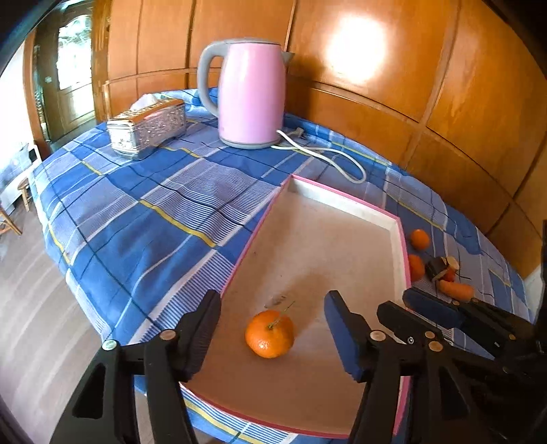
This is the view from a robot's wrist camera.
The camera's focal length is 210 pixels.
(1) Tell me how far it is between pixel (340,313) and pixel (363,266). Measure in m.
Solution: 0.174
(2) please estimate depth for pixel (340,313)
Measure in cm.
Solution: 9.5
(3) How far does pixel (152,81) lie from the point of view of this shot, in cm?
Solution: 60.7
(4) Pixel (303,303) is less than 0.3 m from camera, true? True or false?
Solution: true
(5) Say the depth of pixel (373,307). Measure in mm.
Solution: 211
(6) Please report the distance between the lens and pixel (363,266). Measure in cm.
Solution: 24.8
